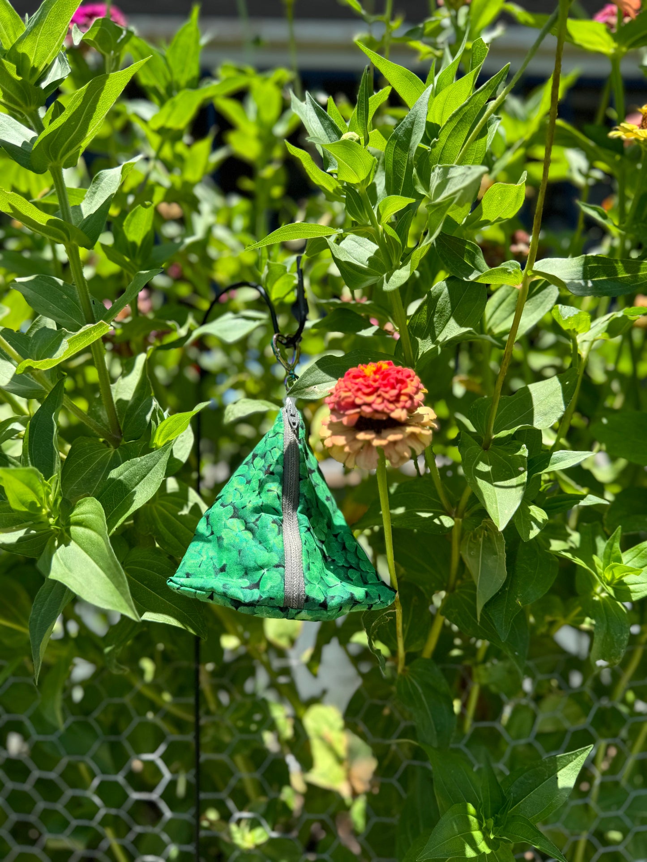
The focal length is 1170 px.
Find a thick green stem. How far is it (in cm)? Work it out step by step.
Position in the image: (86, 308)
Opposite edges: (53, 166), (117, 443)
Span in pixels = sqrt((117 - 53)^2 + (443 - 166)^2) = 284 px
Real span: about 17.0 cm
Depth = focal length * real span / span in pixels = 1170 * 17.0 / 284 = 70.0 cm
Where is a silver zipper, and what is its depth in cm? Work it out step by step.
Position in the image: (292, 508)
Opposite edges: (288, 398), (293, 607)
Span in pixels = sqrt((293 - 288)^2 + (607 - 398)^2) = 209 px
Real span: about 11.9 cm
Depth = focal length * real span / span in pixels = 1170 * 11.9 / 209 = 66.6 cm
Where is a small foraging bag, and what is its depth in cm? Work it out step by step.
Position in the image: (280, 540)
Opposite edges: (245, 459), (316, 619)
Span in pixels = sqrt((316 - 245)^2 + (619 - 459)^2) = 175 px
Real span: about 9.9 cm
Depth = focal length * real span / span in pixels = 1170 * 9.9 / 175 = 66.2 cm
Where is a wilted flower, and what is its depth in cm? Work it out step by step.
Position in the image: (377, 416)
Opposite edges: (323, 444), (426, 390)
Span in pixels = sqrt((426 - 323)^2 + (444 - 390)^2) = 116 px
Real span: about 5.9 cm
Depth = focal length * real span / span in pixels = 1170 * 5.9 / 116 = 59.5 cm
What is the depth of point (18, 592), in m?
0.840
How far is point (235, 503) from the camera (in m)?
0.675
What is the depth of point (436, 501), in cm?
71.7
